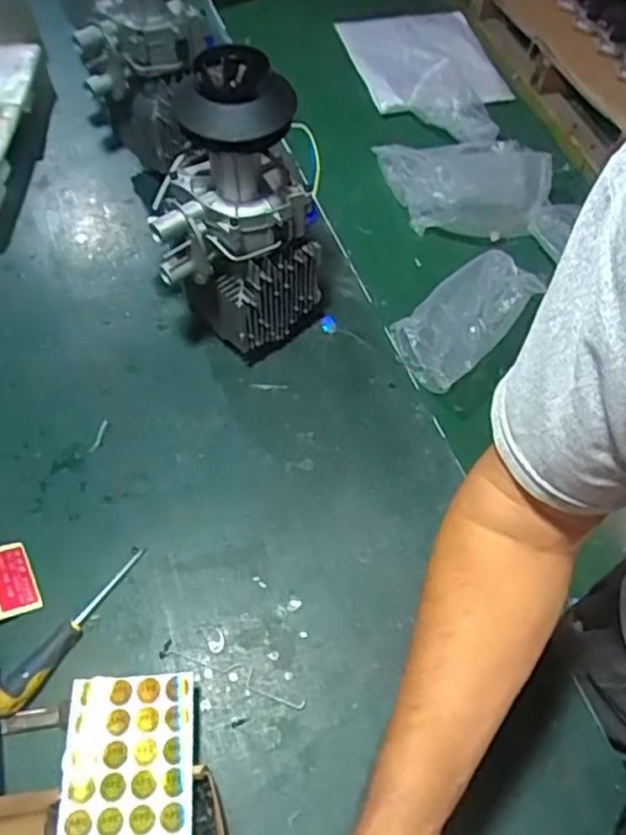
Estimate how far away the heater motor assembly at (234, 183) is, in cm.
69.6
